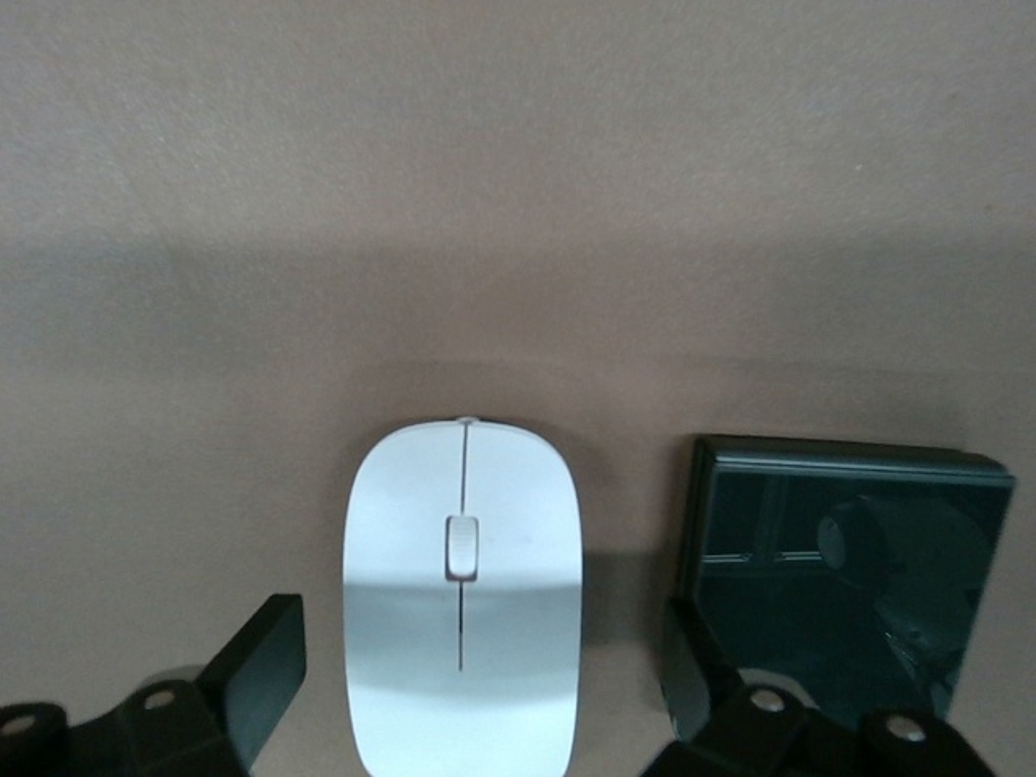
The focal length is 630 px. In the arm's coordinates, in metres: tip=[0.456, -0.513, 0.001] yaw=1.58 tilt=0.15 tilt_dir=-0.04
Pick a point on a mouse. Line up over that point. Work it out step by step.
Mouse: pixel (463, 594)
Spot straight below the gripper: (483, 632)
Gap right in the picture ≈ -0.003 m
Gap up in the picture ≈ 0.022 m
Picture right, in the arm's axes = (cos(yaw), sin(yaw)) = (cos(1.58), sin(1.58)) = (-0.009, 1.000)
Picture up, in the arm's axes = (-sin(yaw), cos(yaw)) = (-1.000, -0.009)
Move = gap right · picture right + gap up · picture up = -0.003 · (-0.009, 1.000) + 0.022 · (-1.000, -0.009) = (-0.022, -0.003) m
Goal = tip + move = (0.456, -0.513) + (-0.022, -0.003) = (0.434, -0.516) m
Distance to move = √((-0.022)² + (-0.003)²) = 0.022 m
Lined up to begin with (within 0.02 m)? 0.022 ≥ 0.02, so no
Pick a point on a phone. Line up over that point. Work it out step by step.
Phone: pixel (840, 562)
Spot straight below the gripper: (483, 632)
Gap right in the picture ≈ 0.088 m
Gap up in the picture ≈ 0.022 m
Picture right, in the arm's axes = (cos(yaw), sin(yaw)) = (cos(1.58), sin(1.58)) = (-0.009, 1.000)
Picture up, in the arm's axes = (-sin(yaw), cos(yaw)) = (-1.000, -0.009)
Move = gap right · picture right + gap up · picture up = 0.088 · (-0.009, 1.000) + 0.022 · (-1.000, -0.009) = (-0.023, 0.088) m
Goal = tip + move = (0.456, -0.513) + (-0.023, 0.088) = (0.433, -0.425) m
Distance to move = √((-0.023)² + 0.088²) = 0.091 m
Lined up to begin with (within 0.02 m)? 0.091 ≥ 0.02, so no
